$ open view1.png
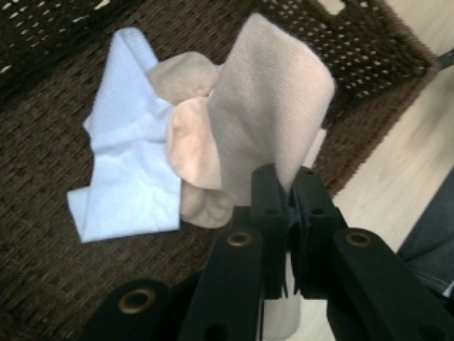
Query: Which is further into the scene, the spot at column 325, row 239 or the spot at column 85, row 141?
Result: the spot at column 85, row 141
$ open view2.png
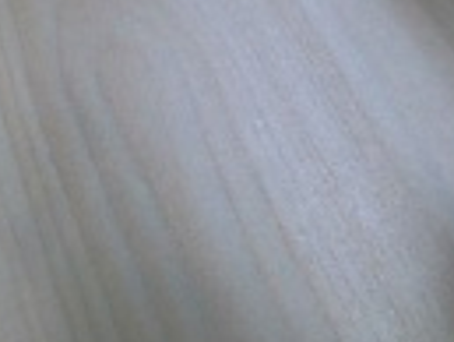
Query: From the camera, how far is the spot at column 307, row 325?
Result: about 12.0 centimeters
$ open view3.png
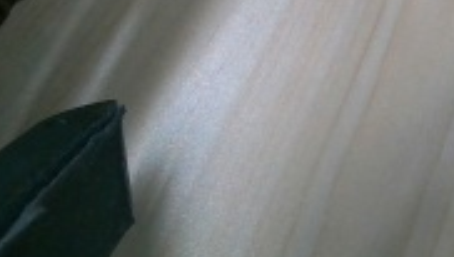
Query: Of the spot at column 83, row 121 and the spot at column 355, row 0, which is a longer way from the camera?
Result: the spot at column 355, row 0
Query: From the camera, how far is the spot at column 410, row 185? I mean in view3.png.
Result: about 11.1 centimeters
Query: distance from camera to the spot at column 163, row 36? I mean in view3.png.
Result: about 12.1 centimeters
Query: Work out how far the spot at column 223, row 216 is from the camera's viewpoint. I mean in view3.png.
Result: about 11.1 centimeters
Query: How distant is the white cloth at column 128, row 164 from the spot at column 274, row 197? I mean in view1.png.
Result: about 23.1 centimeters
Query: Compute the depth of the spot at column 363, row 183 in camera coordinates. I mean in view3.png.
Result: about 11.1 centimeters
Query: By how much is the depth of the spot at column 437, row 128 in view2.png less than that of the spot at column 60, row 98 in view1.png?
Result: 16.4 centimeters
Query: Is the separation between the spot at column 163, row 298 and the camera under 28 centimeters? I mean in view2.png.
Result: yes
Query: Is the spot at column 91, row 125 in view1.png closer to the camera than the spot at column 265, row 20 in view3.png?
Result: no
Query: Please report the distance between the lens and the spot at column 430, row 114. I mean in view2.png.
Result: about 13.0 centimeters
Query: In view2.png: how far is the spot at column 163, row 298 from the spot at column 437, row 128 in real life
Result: about 5.2 centimeters
